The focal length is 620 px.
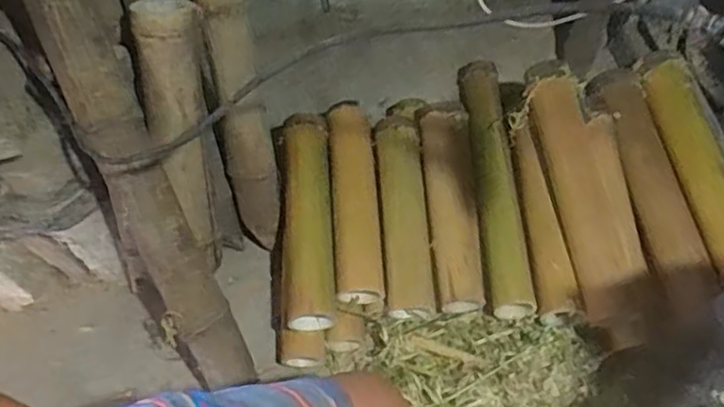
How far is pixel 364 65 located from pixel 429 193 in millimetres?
334

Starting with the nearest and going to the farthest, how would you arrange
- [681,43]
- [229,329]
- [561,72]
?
1. [229,329]
2. [561,72]
3. [681,43]

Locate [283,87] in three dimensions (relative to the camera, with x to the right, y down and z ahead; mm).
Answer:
(-150, -221, 1166)

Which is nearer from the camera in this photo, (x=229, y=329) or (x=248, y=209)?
(x=229, y=329)

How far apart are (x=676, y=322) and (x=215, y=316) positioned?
0.610m

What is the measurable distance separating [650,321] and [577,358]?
109 millimetres

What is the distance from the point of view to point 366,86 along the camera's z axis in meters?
1.192

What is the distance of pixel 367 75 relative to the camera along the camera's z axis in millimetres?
1188

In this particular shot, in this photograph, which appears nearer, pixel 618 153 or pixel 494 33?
pixel 618 153

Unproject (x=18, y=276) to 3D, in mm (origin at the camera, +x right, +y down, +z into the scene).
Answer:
(-500, 106, 897)

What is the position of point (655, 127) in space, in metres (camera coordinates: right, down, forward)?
(0.475, -0.124, 1.000)

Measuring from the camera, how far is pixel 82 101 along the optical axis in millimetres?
679

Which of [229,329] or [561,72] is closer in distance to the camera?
[229,329]

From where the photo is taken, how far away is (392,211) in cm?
98.1

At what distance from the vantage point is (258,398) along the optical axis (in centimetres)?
58.3

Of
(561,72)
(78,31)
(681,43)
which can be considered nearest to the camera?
(78,31)

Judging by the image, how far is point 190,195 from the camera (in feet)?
2.845

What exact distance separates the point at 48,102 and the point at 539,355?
2.406 ft

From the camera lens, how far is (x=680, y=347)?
81.0 centimetres

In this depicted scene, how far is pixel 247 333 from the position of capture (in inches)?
39.56

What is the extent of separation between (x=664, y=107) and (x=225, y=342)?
785mm

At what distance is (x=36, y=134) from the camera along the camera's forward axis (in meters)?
0.792

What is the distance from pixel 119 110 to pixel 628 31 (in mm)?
935
